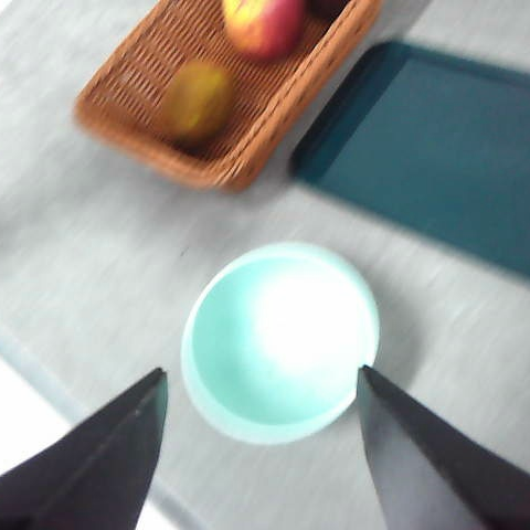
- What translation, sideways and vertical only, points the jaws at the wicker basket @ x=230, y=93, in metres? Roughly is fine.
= left by 0.03 and up by 0.05
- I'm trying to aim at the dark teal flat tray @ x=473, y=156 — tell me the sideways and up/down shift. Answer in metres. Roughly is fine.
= right by 0.16 and up by 0.01
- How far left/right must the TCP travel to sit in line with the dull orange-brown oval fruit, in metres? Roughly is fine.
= left by 0.05
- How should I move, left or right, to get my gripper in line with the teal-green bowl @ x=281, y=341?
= right
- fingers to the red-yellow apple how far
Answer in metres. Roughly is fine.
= 0.37
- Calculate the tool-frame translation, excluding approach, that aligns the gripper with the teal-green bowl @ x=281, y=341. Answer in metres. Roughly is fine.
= right by 0.02 and down by 0.11
